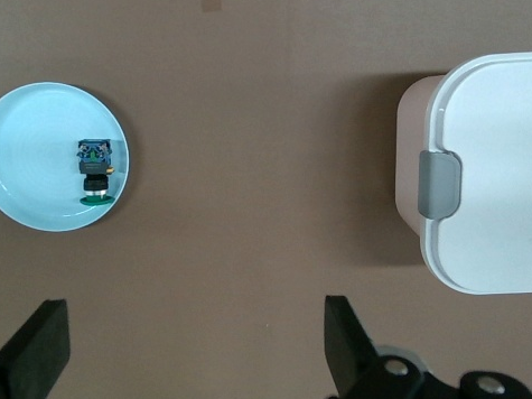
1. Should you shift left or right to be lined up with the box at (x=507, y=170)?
Right.
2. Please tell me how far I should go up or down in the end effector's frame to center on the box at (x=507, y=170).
0.013 m up.
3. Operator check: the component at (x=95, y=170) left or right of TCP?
Left.
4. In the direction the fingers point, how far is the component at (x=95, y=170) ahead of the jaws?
0.351 m.
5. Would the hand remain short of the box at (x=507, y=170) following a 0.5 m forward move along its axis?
No.
